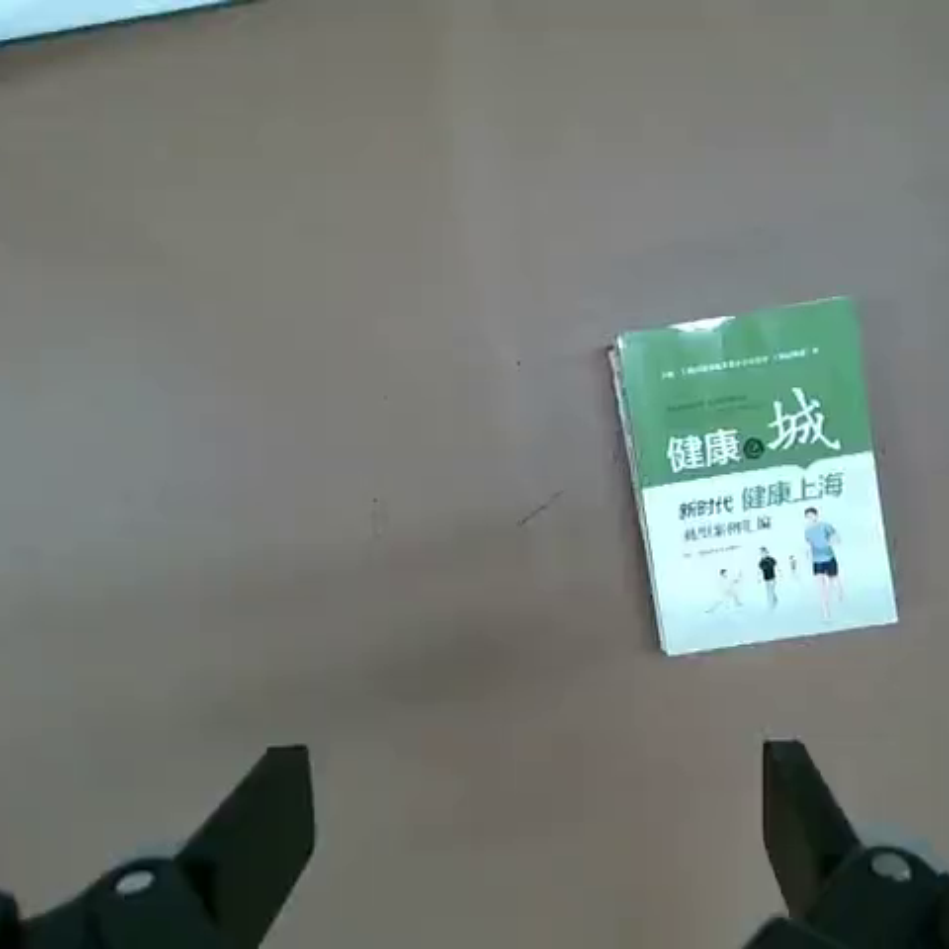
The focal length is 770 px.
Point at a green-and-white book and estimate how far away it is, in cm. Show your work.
Position in the image: (752, 471)
Opposite edges: (730, 317), (779, 639)
Apparent span = √((779 - 730)² + (639 - 317)²) = 326 px
Physical span ≈ 24.0 cm
Depth = focal length × physical span / apparent span = 770 × 24.0 / 326 = 56.7 cm
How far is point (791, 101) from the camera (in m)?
0.583
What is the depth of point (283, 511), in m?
0.602
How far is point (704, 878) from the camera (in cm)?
62.0
